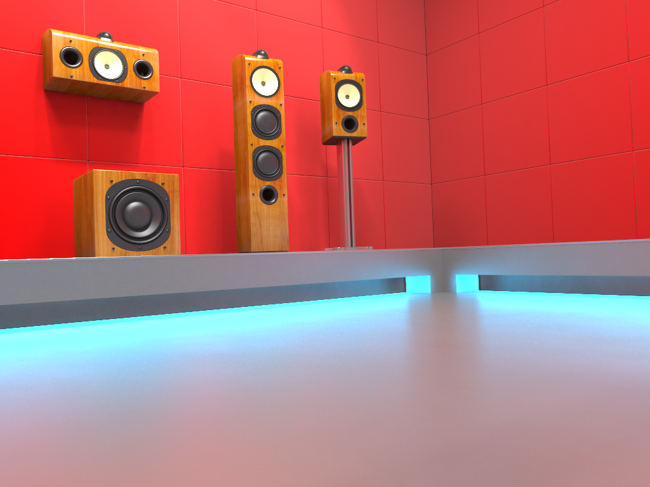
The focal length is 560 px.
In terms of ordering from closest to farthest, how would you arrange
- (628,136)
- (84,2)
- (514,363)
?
(514,363), (84,2), (628,136)

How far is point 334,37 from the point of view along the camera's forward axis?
150 inches

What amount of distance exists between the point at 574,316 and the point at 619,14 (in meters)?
2.18

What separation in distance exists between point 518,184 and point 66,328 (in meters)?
2.85

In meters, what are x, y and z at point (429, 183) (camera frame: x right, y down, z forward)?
(0.80, -0.46, 4.31)

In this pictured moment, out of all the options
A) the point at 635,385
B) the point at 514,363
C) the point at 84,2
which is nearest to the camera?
the point at 635,385

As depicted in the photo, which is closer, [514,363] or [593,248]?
[514,363]

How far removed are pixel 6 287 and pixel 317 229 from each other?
2047 mm

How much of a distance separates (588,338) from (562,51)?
2.62m

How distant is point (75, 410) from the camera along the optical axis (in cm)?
88

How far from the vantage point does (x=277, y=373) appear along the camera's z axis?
111cm

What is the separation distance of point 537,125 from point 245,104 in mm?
1912

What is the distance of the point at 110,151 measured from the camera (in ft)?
9.53

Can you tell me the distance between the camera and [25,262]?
1950mm

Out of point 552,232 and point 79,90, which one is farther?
point 552,232

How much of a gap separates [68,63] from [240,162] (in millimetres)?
908

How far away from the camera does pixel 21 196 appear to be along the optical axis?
8.71 feet

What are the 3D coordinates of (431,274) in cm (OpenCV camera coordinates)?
(60, 18, 315)

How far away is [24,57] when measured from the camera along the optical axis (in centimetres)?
268

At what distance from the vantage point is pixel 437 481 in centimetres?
56

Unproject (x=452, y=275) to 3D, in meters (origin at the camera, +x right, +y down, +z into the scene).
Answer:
(0.71, 0.18, 3.14)

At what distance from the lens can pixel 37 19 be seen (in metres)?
2.73

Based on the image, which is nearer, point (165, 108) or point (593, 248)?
point (593, 248)
